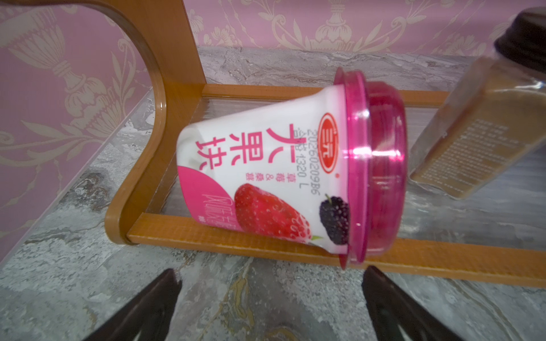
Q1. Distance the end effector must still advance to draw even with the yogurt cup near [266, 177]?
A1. Around 0.8 in to go.

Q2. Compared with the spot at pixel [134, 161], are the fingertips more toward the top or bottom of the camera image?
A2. The fingertips are nearer the bottom of the camera image than the spot at pixel [134, 161].

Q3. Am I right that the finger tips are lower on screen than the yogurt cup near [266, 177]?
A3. Yes.

